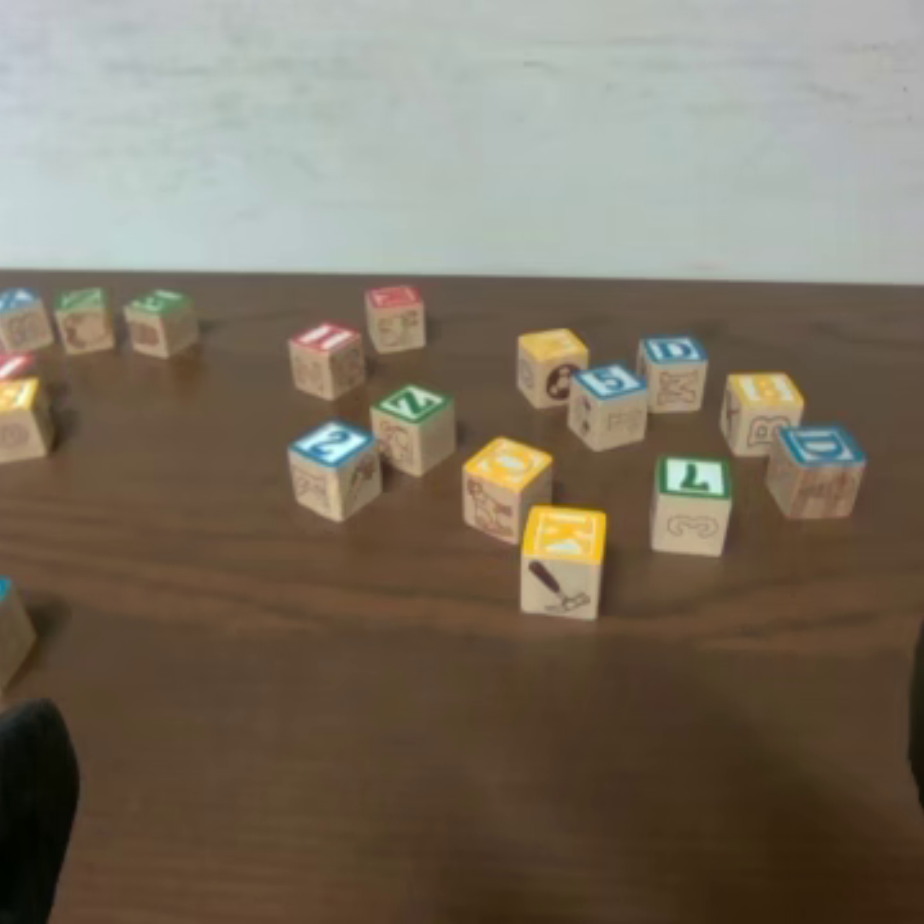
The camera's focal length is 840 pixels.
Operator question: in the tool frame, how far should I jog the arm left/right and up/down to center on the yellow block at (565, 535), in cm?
3.3 centimetres to the right, then 8.7 centimetres down

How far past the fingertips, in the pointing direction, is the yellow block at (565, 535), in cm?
20.5 centimetres

